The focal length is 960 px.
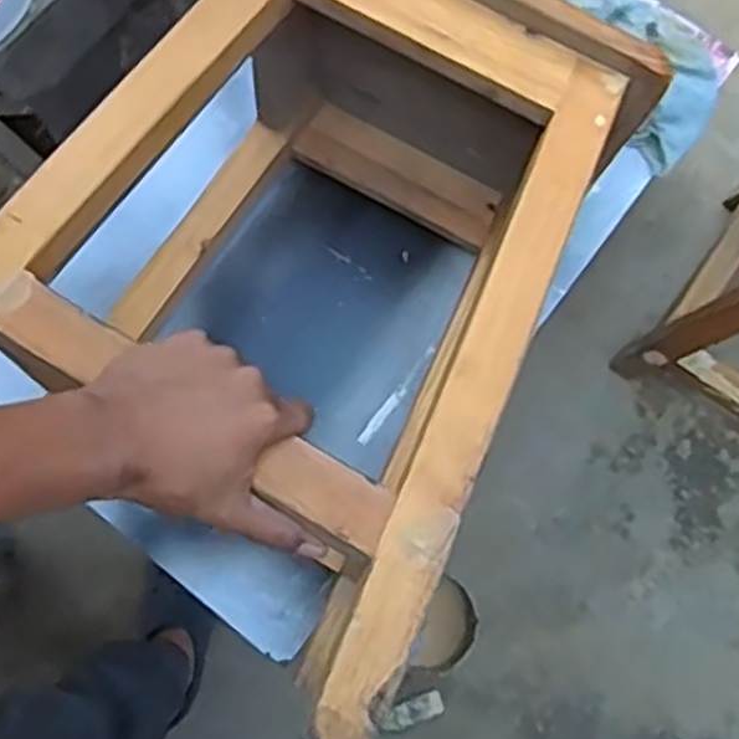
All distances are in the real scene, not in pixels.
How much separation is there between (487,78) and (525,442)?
857 millimetres

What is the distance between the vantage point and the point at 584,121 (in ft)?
1.97

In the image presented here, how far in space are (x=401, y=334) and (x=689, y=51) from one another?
367mm

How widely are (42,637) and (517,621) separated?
0.63 metres

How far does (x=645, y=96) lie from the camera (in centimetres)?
62.1

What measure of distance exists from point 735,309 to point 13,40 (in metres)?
0.82

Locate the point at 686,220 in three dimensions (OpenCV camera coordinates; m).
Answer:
(0.465, -0.224, 1.454)

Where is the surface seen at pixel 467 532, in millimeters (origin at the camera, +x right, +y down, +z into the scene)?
(132, 223, 1362)

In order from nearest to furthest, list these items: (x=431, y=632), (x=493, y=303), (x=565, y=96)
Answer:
(x=493, y=303) < (x=565, y=96) < (x=431, y=632)

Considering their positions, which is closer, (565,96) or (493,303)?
(493,303)

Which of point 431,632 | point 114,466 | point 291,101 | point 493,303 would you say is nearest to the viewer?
point 114,466

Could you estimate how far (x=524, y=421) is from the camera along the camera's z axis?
4.604 ft

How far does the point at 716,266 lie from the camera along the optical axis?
131.1 cm

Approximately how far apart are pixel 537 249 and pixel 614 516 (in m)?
0.88

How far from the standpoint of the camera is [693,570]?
4.483 ft

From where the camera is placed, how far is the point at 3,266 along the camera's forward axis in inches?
20.41

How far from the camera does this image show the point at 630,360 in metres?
1.41

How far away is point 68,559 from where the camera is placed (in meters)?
1.23

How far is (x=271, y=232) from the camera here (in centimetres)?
87.4

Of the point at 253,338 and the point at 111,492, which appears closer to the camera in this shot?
the point at 111,492

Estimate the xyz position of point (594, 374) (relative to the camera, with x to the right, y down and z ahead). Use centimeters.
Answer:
(32.2, 0.4, 142.7)

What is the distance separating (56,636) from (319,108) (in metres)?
0.78

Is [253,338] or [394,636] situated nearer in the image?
[394,636]
